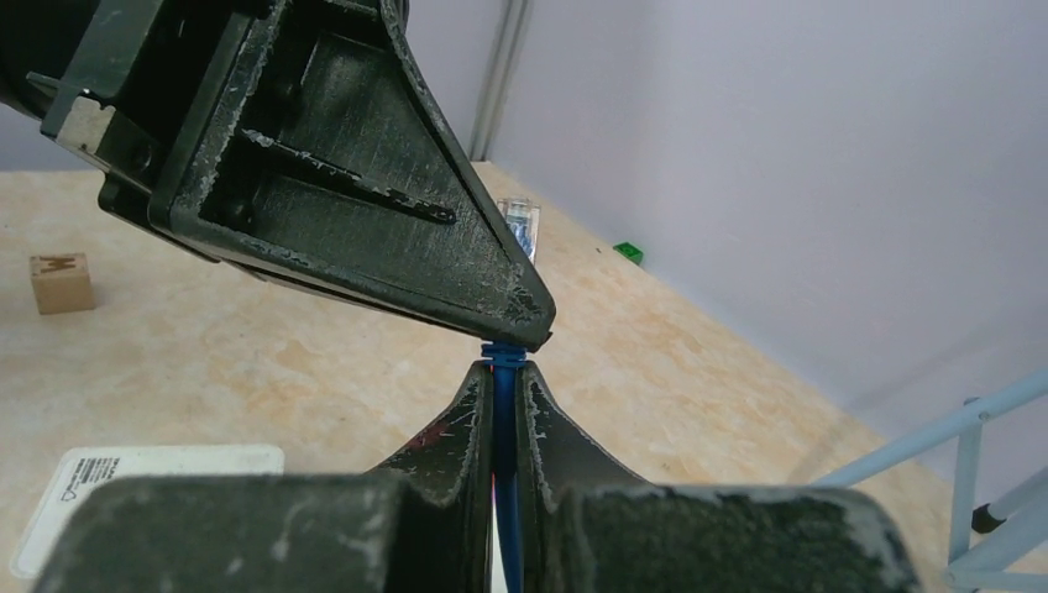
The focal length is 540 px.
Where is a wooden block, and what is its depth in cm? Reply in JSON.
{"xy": [59, 274], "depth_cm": 35.6}
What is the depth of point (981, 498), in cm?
51.3
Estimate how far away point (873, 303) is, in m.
0.562
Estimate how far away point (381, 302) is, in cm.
11.9
